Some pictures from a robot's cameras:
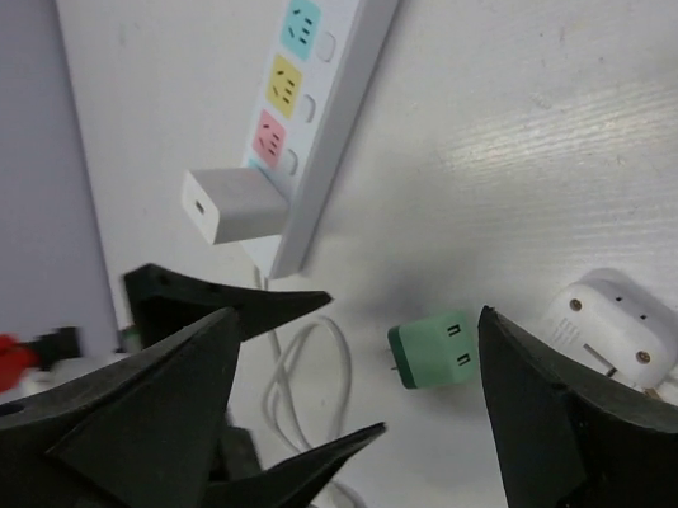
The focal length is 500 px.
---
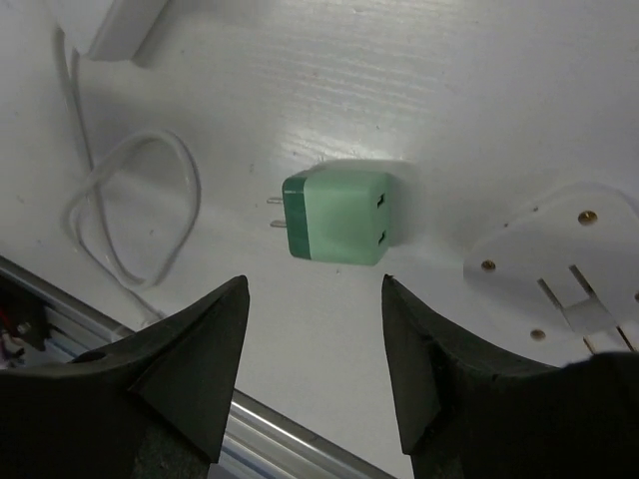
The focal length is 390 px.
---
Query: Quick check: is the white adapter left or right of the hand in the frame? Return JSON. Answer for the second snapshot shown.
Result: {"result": "left"}
